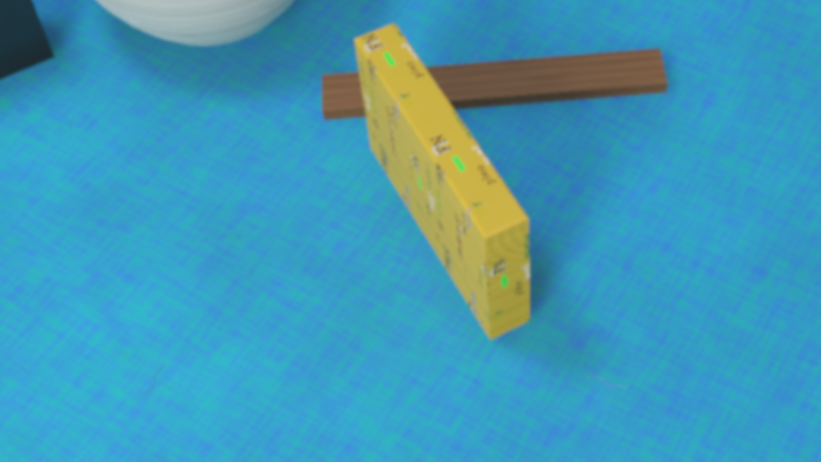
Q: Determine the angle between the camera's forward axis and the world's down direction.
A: about 35 deg
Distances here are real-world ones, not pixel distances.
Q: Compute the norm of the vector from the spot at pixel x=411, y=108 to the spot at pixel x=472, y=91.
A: about 85 mm
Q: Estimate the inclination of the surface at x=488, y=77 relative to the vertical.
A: about 90 deg
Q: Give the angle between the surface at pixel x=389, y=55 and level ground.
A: about 0 deg
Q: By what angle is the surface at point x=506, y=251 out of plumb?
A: about 0 deg
